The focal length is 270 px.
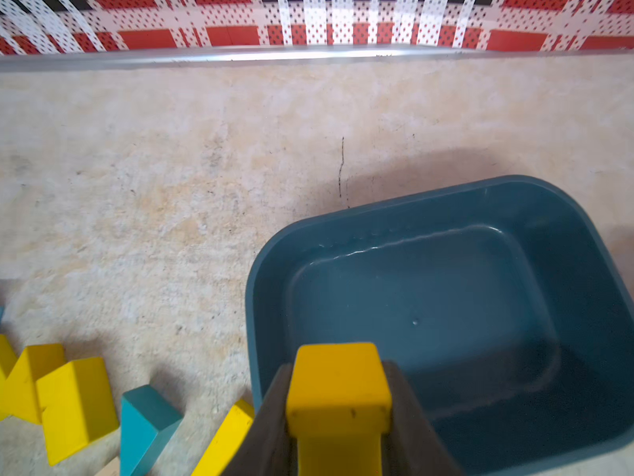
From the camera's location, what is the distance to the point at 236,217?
0.28m

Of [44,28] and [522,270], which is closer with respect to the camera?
[522,270]

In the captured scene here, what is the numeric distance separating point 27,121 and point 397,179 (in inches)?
16.85

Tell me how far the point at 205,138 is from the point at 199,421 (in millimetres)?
257

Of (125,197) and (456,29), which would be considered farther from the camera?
(456,29)

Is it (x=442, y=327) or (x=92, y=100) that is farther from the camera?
(x=92, y=100)

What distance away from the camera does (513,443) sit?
6.29 inches

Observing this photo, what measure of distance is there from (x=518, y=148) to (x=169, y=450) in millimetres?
416

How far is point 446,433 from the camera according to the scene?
0.18 metres

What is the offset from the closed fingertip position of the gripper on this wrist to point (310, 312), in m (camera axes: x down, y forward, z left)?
(0.012, 0.142, 0.012)

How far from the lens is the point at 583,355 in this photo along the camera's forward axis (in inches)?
7.24

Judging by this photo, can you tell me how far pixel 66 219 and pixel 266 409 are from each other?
0.33 m

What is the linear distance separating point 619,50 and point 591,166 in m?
0.18

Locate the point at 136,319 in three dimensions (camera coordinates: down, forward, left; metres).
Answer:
(0.069, 0.256, 0.163)

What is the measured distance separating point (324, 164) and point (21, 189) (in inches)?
12.76

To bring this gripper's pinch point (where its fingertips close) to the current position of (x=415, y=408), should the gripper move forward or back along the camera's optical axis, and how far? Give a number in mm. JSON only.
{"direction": "back", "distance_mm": 27}

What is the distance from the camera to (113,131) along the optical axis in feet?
1.04

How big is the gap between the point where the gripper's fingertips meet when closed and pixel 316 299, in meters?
0.14

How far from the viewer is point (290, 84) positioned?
0.32 meters

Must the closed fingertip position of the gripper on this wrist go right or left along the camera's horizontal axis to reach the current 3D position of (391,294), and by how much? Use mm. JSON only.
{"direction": "right", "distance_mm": 60}

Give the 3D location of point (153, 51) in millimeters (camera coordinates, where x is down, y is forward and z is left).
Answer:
(-235, 373, 220)

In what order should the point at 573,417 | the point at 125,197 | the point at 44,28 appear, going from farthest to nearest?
the point at 44,28 > the point at 125,197 > the point at 573,417

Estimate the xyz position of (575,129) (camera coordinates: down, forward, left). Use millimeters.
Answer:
(-110, 269, -282)

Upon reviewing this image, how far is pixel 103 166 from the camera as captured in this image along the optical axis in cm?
30.6

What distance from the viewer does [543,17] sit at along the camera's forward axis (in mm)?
296

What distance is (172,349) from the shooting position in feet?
0.81

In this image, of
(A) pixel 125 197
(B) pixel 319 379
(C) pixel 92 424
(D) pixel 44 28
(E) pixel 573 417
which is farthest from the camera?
(D) pixel 44 28
